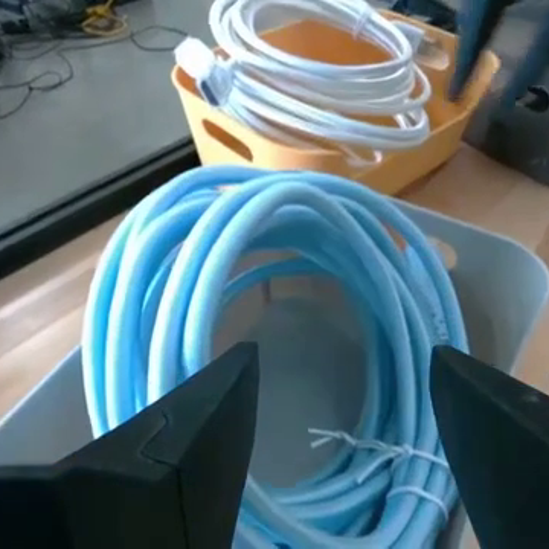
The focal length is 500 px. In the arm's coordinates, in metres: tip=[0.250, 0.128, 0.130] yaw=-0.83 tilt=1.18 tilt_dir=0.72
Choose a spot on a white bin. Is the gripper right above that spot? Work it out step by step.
White bin: at (290, 314)
Spot straight below the gripper: (317, 510)
Offset right in the picture ≈ -0.009 m
Offset up in the picture ≈ 0.126 m
Picture right, in the arm's axes = (cos(yaw), sin(yaw)) = (cos(-0.83), sin(-0.83)) = (0.675, -0.738)
Picture up, in the arm's axes = (-sin(yaw), cos(yaw)) = (0.738, 0.675)
Move = offset right × picture right + offset up × picture up = -0.009 × (0.675, -0.738) + 0.126 × (0.738, 0.675) = (0.087, 0.092) m
New position = tip + move = (0.250, 0.128) + (0.087, 0.092) = (0.337, 0.220) m
Length of the move = √(0.087² + 0.092²) = 0.127 m
Lined up (within 0.02 m)? 0.127 ≥ 0.02, so no
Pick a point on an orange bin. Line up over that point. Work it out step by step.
Orange bin: at (229, 144)
Spot straight below the gripper: (317, 510)
Offset right in the picture ≈ -0.049 m
Offset up in the picture ≈ 0.195 m
Picture right, in the arm's axes = (cos(yaw), sin(yaw)) = (cos(-0.83), sin(-0.83)) = (0.675, -0.738)
Picture up, in the arm's axes = (-sin(yaw), cos(yaw)) = (0.738, 0.675)
Move = offset right × picture right + offset up × picture up = -0.049 × (0.675, -0.738) + 0.195 × (0.738, 0.675) = (0.111, 0.168) m
New position = tip + move = (0.250, 0.128) + (0.111, 0.168) = (0.361, 0.296) m
Length of the move = √(0.111² + 0.168²) = 0.201 m
Lined up before moving (within 0.02 m)? 0.201 ≥ 0.02, so no
